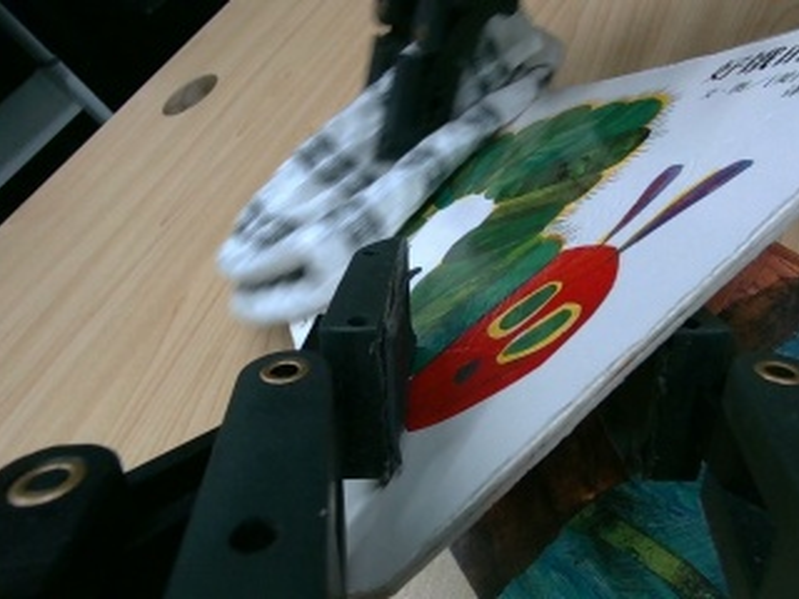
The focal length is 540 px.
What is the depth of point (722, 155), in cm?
9.6
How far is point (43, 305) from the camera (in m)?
0.299
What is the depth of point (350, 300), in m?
0.087
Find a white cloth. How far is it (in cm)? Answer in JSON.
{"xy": [338, 198], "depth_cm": 18.7}
